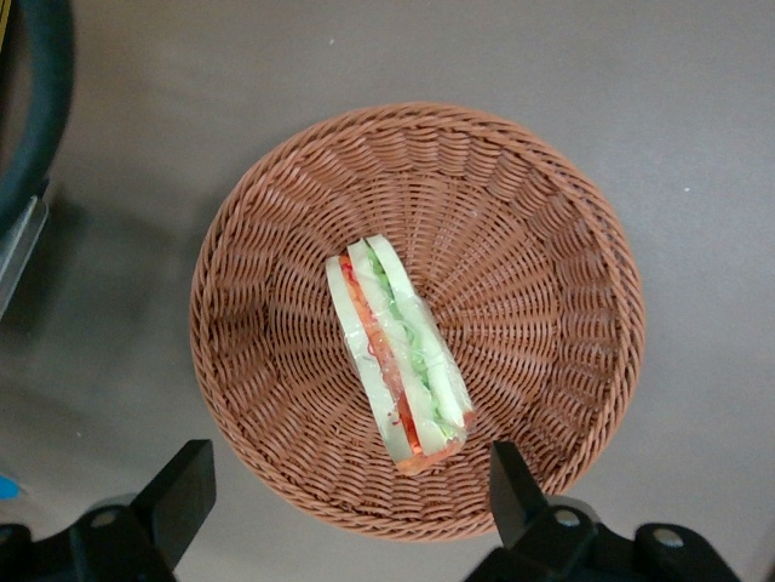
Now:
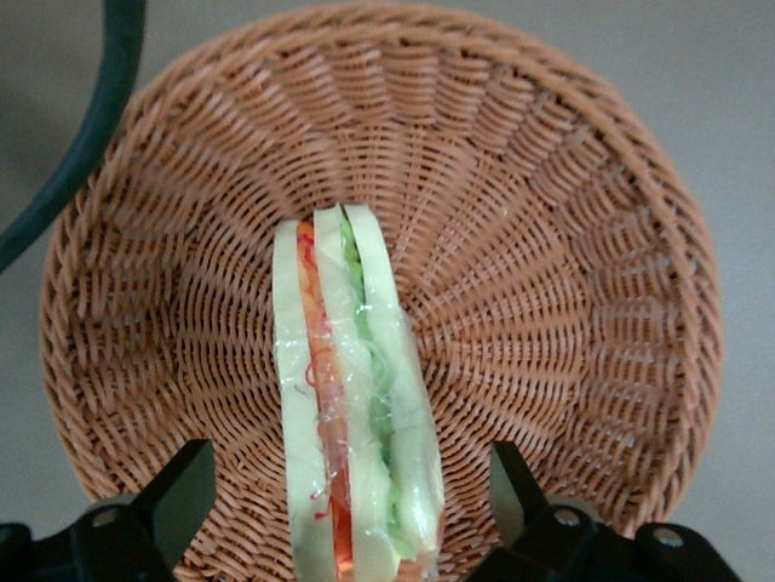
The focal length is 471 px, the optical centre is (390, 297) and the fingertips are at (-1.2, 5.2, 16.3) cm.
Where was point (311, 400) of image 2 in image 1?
[375, 363]
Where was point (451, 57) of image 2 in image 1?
[410, 130]
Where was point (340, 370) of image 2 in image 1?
[388, 341]
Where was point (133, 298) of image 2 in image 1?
[243, 333]
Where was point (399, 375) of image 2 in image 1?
[423, 336]
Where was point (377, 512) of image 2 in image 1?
[427, 412]
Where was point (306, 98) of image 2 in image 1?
[325, 176]
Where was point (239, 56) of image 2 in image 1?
[280, 165]
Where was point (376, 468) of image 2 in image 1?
[421, 390]
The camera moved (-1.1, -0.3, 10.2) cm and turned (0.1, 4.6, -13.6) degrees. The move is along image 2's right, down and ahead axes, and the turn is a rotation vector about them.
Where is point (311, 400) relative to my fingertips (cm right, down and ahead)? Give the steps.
In image 1: (375, 363)
Lens distortion: small
Without the rotation = (375, 363) rotated by (-0.1, -4.6, 13.6) degrees = (322, 354)
Shift in y = 354 − 400 = -46 px
Pixels from centre = 354 − 297 = 57 px
Depth = (focal length × move down − pixels from centre × move ahead) ÷ shift = (471 × (-0.3) − 57 × 10.2) ÷ (-46) = (-141.3 − 581.4) ÷ (-46) = -722.7 ÷ (-46) = 15.7 cm
Right of the camera = (x − centre x) × depth ÷ focal length = (311 − 390) × 15.7 ÷ 471 = -2.6 cm
Down from the camera = (y − centre y) × depth ÷ focal length = (400 − 297) × 15.7 ÷ 471 = 3.4 cm
Offset = (right, down, depth) − fingertips = (-2.6, 3.4, 15.7) − (-1.2, 5.2, 16.3) = (-1.4, -1.8, -0.6) cm
Between the fingers? no
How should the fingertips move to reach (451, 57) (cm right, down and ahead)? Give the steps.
In image 1: (410, 130)
Lens distortion: small
Without the rotation = (410, 130) rotated by (-0.1, -4.6, 13.6) degrees = (411, 136)
Shift in y = 136 − 57 = 79 px
Pixels from centre = 136 − 297 = -161 px
Depth = (focal length × move down − pixels from centre × move ahead) ÷ shift = (471 × (-0.3) − (-161) × 10.2) ÷ 79 = (-141.3 − (-1642.2)) ÷ 79 = 1500.9 ÷ 79 = 19.0 cm
Right of the camera = (x − centre x) × depth ÷ focal length = (451 − 390) × 19.0 ÷ 471 = 2.5 cm
Down from the camera = (y − centre y) × depth ÷ focal length = (57 − 297) × 19.0 ÷ 471 = -9.7 cm
Offset = (right, down, depth) − fingertips = (2.5, -9.7, 19.0) − (-1.2, 5.2, 16.3) = (3.7, -14.9, 2.7) cm
Between the fingers? no
